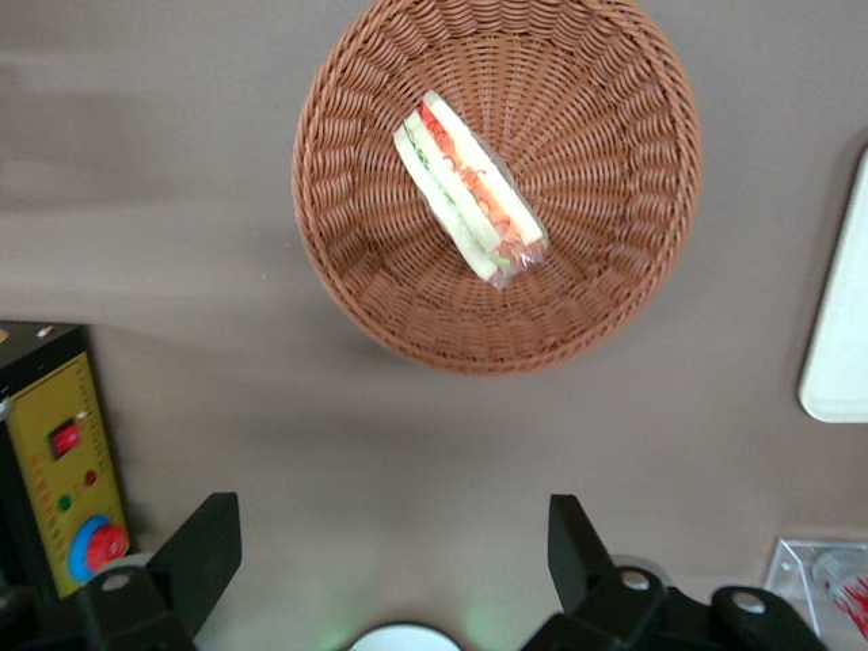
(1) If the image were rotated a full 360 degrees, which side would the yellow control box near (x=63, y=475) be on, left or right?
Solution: left
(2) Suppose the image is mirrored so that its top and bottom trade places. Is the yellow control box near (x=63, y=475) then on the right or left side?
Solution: left
